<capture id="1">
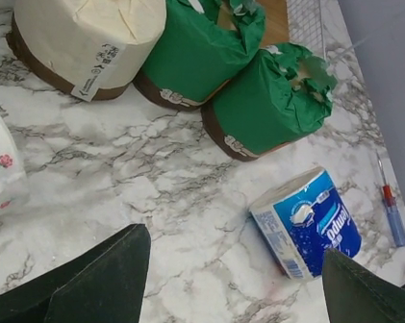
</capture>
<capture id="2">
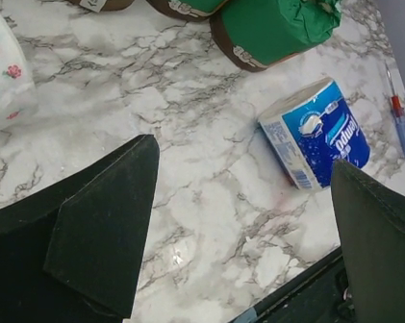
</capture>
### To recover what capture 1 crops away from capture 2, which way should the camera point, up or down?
down

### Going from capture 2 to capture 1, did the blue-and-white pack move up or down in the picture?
down

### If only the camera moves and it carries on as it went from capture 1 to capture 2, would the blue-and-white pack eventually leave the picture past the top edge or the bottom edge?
the top edge

